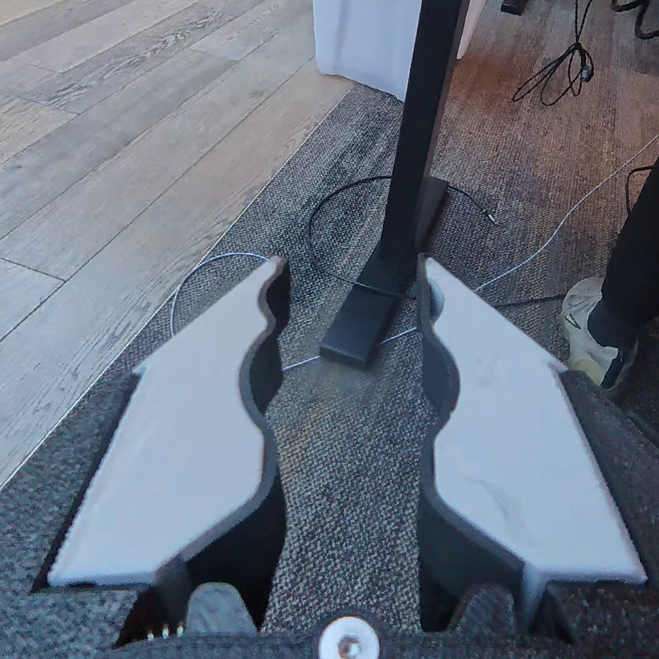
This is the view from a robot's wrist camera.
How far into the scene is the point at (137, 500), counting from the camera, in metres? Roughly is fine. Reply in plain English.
The point at (137, 500) is at a depth of 0.07 m.
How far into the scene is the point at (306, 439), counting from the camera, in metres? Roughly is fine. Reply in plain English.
The point at (306, 439) is at a depth of 0.75 m.
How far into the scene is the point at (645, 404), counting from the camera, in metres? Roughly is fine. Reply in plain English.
The point at (645, 404) is at a depth of 0.82 m.
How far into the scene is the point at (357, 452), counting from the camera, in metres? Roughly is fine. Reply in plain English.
The point at (357, 452) is at a depth of 0.74 m.
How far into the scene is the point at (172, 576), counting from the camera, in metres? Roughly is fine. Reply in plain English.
The point at (172, 576) is at a depth of 0.06 m.
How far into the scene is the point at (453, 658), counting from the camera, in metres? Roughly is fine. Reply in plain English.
The point at (453, 658) is at a depth of 0.05 m.
